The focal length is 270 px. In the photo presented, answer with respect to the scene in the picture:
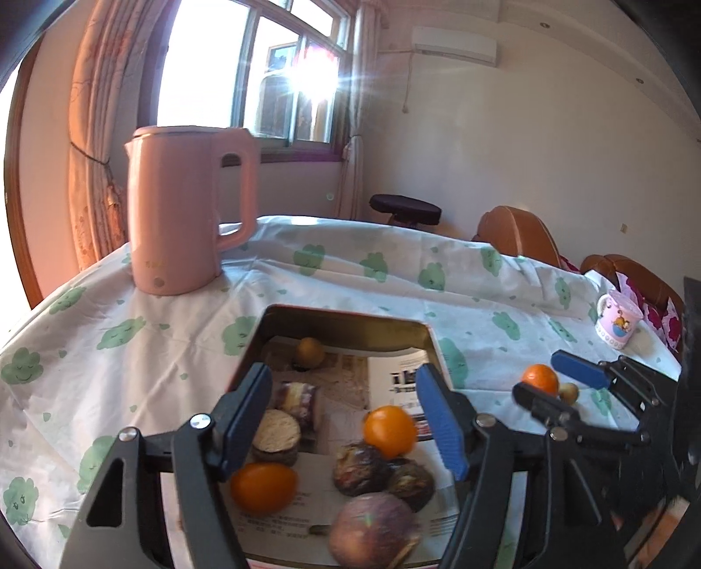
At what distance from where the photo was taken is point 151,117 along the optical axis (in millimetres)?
638

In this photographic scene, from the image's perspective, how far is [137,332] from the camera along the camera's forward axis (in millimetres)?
227

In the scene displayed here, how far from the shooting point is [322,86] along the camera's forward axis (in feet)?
5.450

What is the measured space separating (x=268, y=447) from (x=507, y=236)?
158.8 cm

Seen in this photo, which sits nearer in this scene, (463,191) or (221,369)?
(221,369)

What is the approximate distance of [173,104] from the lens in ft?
2.460

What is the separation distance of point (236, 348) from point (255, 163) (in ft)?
0.750

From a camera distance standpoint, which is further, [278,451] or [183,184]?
[183,184]

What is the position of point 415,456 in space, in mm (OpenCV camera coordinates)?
(52, 113, 163)

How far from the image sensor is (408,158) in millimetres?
2198

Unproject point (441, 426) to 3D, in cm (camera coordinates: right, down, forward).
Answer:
(3.6, 4.7, 8.6)

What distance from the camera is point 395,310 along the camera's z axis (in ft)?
1.075

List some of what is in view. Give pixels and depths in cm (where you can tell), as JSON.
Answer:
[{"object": "large brownish round fruit", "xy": [370, 529], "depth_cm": 8.6}, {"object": "small yellow-brown fruit", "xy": [309, 350], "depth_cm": 22.1}, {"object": "metal tray", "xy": [342, 315], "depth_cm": 23.6}, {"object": "cloud-print tablecloth", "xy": [145, 350], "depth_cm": 20.9}, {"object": "small pale fruit", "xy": [568, 392]}, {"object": "orange", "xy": [389, 430], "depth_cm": 15.3}]

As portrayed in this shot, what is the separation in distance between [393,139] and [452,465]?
2.649 m

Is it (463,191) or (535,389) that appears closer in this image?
(535,389)

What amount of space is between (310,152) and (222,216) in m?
0.923

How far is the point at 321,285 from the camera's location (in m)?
0.350

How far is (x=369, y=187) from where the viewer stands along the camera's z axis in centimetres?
244.1
